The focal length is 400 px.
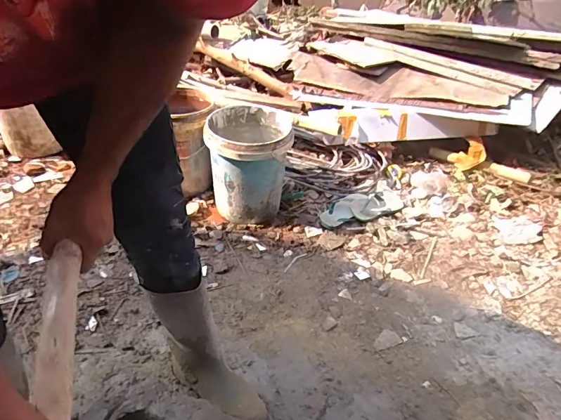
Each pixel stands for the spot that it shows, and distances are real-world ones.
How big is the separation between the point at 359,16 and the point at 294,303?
1834 millimetres

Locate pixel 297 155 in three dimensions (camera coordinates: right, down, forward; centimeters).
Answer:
(7.8, -25.7, 186.7)

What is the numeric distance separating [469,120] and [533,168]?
38.5cm

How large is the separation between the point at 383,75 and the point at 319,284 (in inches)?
53.46

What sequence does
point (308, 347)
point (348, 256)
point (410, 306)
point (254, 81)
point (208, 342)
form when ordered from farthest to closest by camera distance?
point (254, 81) → point (348, 256) → point (410, 306) → point (308, 347) → point (208, 342)

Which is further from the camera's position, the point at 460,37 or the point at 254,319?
the point at 460,37

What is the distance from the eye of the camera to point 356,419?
924 mm

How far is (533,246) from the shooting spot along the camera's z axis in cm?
148.4

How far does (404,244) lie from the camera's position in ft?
4.73

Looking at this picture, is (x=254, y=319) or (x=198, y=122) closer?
(x=254, y=319)

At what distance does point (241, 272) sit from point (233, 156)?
38.1 cm

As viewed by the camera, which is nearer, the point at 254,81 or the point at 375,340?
the point at 375,340

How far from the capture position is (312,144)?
1.94 meters

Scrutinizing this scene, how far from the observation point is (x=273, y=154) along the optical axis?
1.32 meters

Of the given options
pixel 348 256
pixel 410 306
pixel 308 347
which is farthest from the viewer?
pixel 348 256

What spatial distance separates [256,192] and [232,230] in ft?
0.56

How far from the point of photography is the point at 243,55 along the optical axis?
2.48m

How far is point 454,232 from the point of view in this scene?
4.997ft

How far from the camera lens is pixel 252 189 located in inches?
56.23

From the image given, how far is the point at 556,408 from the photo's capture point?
993 millimetres

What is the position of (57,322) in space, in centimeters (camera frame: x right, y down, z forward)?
(-25.3, 12.8, 45.0)

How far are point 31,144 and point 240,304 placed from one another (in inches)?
50.77

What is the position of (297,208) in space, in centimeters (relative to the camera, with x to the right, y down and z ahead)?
(6.5, -0.4, 155.1)
